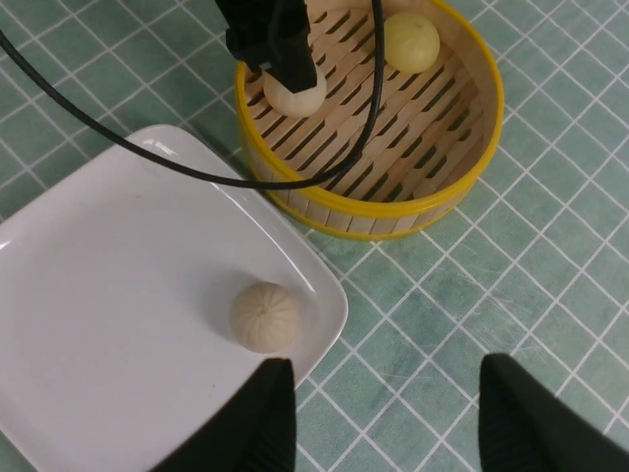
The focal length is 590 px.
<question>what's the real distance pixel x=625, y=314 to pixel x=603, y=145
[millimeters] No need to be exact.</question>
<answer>170</answer>
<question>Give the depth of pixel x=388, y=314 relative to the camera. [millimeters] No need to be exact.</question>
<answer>488</answer>
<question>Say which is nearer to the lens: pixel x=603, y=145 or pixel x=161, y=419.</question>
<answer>pixel x=161, y=419</answer>
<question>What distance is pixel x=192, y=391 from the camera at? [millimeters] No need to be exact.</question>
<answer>452</answer>
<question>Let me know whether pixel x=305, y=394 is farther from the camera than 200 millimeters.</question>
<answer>Yep.</answer>
